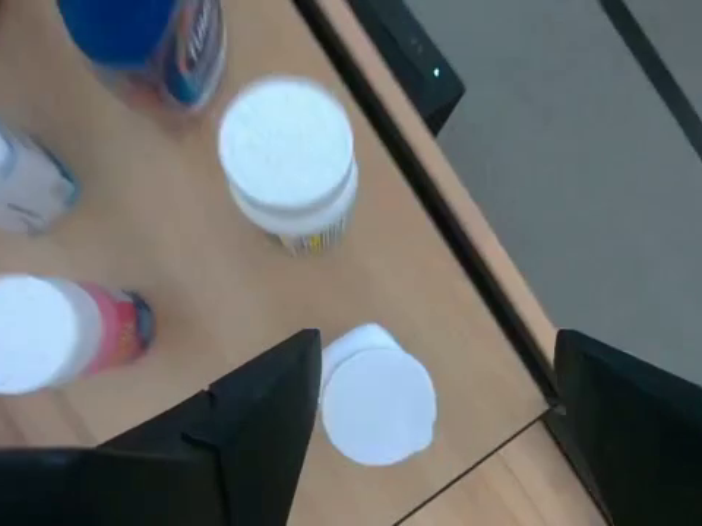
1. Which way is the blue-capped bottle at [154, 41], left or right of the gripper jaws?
left
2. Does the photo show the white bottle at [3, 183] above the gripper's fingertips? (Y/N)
Y
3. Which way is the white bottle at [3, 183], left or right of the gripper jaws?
left
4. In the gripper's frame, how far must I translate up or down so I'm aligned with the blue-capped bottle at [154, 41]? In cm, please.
up 7.2
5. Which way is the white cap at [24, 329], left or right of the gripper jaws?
left
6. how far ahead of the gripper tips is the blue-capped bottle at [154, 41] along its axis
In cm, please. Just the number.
9.7
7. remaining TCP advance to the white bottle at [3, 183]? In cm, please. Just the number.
8.7
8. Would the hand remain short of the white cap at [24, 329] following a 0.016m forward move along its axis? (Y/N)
Y
